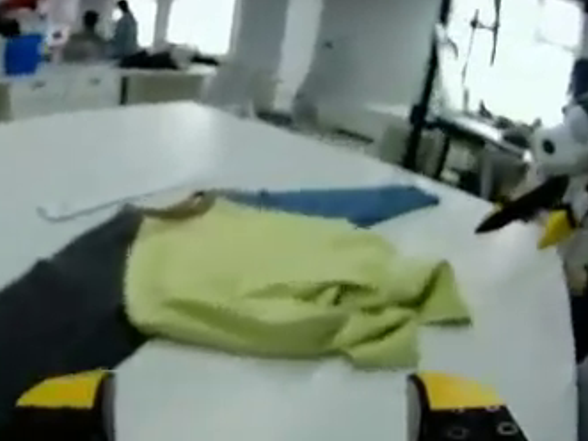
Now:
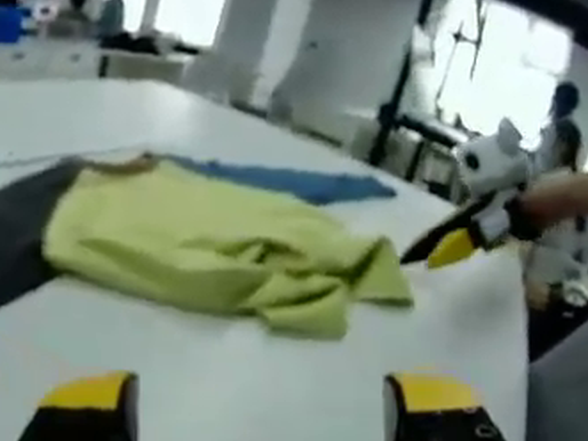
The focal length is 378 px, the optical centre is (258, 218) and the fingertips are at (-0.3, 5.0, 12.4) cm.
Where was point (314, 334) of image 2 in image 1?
[393, 365]
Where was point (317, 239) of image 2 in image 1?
[382, 271]
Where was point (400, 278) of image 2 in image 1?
[460, 299]
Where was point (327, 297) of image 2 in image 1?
[401, 329]
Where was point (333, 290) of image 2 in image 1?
[405, 321]
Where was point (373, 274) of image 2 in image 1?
[436, 298]
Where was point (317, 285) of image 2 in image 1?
[391, 319]
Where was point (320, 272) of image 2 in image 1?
[392, 305]
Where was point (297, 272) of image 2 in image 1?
[371, 309]
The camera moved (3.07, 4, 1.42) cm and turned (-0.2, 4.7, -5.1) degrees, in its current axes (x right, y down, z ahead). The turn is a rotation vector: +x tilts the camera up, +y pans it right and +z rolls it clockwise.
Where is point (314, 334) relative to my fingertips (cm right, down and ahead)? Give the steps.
Match in image 1: (393, 365)
Lens distortion: too large to triangulate
Estimated depth ≈ 27.0 cm
Right of the camera ≈ 4.2 cm
Down from the camera ≈ 8.6 cm
From the fingertips = (right, down, depth) − fingertips = (4.2, 8.6, 27.0) − (-0.3, 5.0, 12.4) = (4.5, 3.6, 14.6) cm
Between the fingers? no
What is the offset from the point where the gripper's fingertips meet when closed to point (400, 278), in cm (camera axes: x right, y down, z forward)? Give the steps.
Match in image 1: (460, 299)
Lens distortion: too large to triangulate
Estimated depth ≈ 34.2 cm
Right of the camera ≈ 13.7 cm
Down from the camera ≈ 5.8 cm
From the fingertips = (right, down, depth) − fingertips = (13.7, 5.8, 34.2) − (-0.3, 5.0, 12.4) = (14.0, 0.8, 21.8) cm
Between the fingers? no
